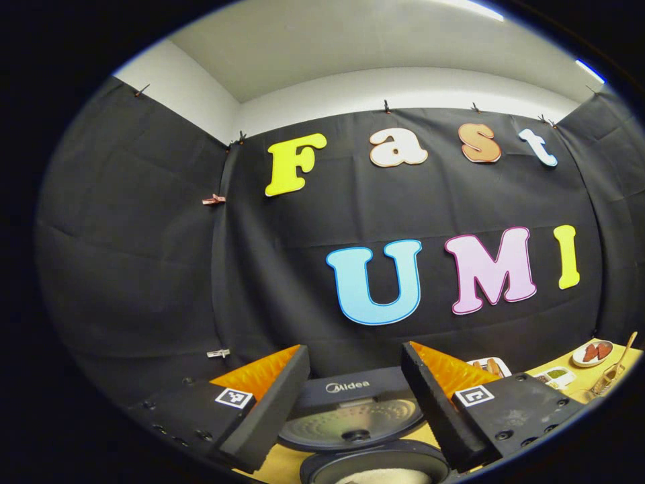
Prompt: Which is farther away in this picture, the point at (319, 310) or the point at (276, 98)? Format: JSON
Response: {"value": "point at (276, 98)"}

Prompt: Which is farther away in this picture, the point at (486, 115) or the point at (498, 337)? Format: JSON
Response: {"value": "point at (486, 115)"}

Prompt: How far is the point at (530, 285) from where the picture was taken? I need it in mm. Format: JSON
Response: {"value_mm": 476}

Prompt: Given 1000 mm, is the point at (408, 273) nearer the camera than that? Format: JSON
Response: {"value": true}

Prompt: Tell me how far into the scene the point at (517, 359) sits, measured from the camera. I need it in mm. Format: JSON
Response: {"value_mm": 407}

